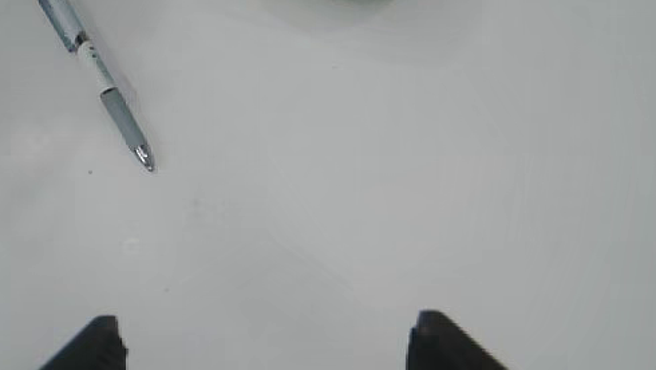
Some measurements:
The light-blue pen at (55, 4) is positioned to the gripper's left.
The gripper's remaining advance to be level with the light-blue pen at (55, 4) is 32.6 cm.
